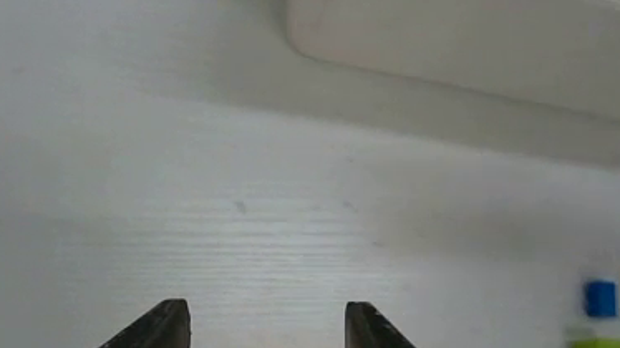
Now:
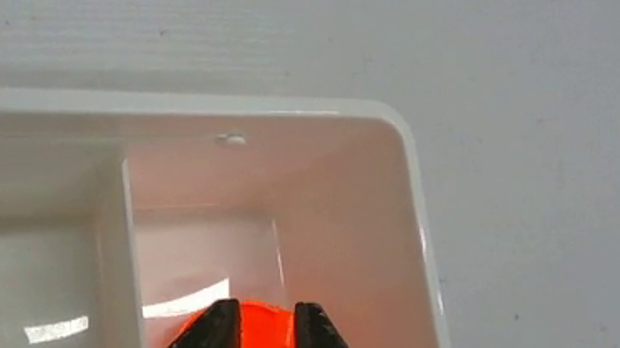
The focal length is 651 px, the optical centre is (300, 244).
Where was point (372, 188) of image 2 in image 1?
out of view
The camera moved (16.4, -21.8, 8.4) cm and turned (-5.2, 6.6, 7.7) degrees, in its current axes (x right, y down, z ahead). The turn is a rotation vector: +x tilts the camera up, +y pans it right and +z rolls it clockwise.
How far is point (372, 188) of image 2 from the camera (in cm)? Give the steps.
In image 1: out of view, so can't triangulate
Estimated depth ≈ 22.3 cm
